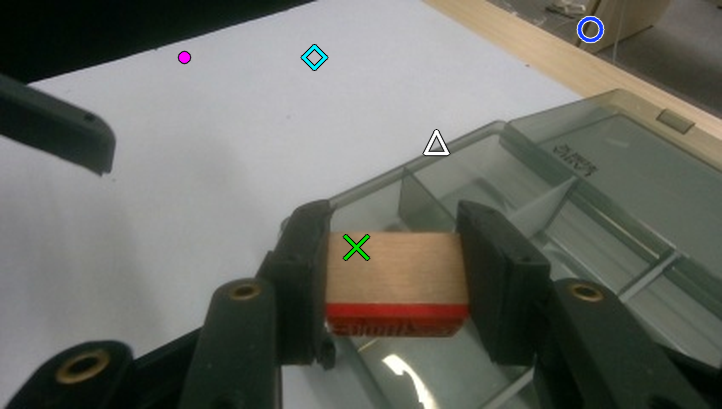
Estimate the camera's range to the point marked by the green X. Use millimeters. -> 91 millimetres.
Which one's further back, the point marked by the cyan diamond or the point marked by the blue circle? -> The point marked by the blue circle.
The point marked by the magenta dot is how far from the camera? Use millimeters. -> 309 millimetres.
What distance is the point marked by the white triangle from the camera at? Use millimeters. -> 246 millimetres.
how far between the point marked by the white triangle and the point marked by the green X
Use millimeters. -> 171 millimetres.
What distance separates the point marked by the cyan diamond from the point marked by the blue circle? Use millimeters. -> 1542 millimetres.
